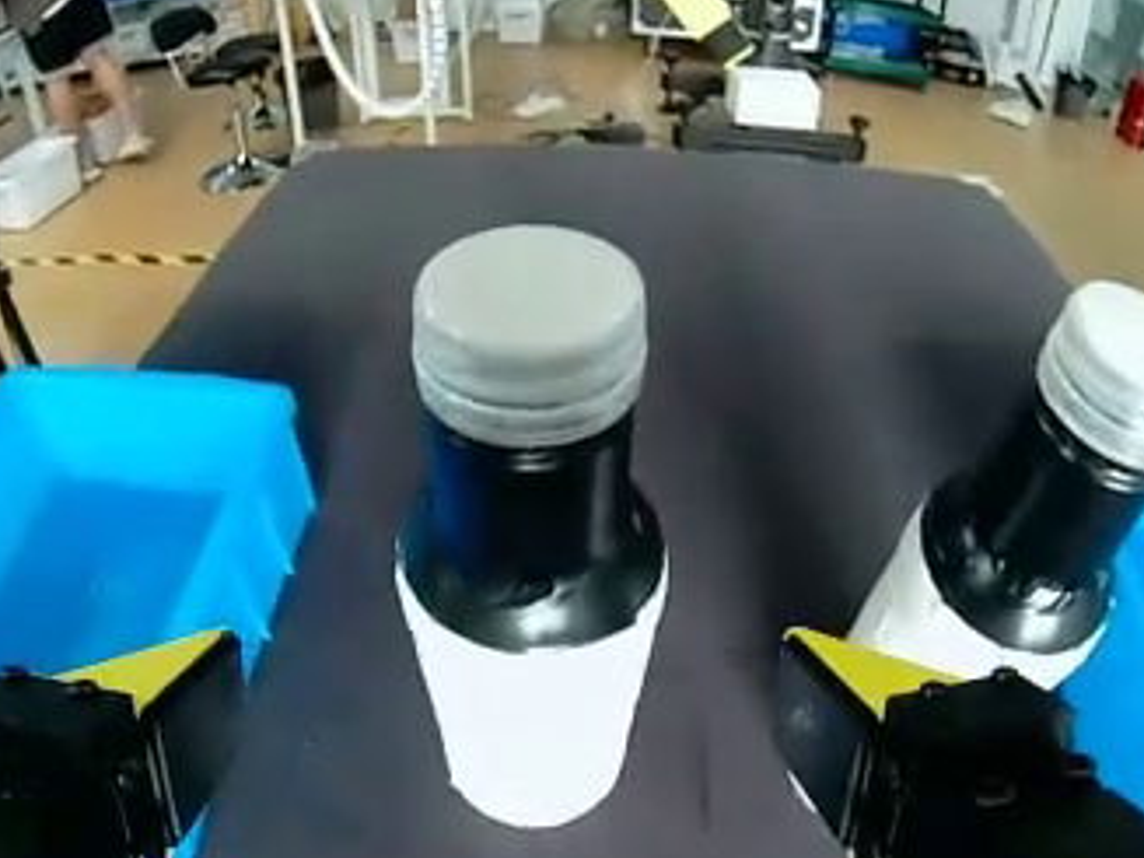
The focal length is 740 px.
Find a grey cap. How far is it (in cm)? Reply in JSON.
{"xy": [526, 309], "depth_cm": 11.4}
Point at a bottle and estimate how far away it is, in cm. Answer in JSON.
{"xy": [533, 565], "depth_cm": 13.7}
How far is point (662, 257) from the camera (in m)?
0.504
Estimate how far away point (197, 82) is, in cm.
215.7
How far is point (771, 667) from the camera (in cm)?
27.0
